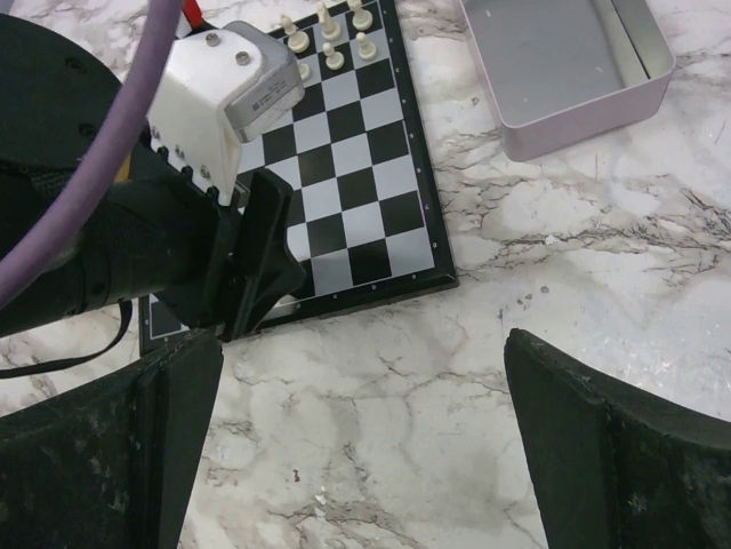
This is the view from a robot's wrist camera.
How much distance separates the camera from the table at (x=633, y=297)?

32.9 cm

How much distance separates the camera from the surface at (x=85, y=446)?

8.3 cm

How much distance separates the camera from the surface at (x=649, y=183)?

34.3 cm

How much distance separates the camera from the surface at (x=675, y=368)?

31.0 cm

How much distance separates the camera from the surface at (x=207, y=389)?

14.0 cm

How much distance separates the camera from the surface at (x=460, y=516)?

33.1 cm

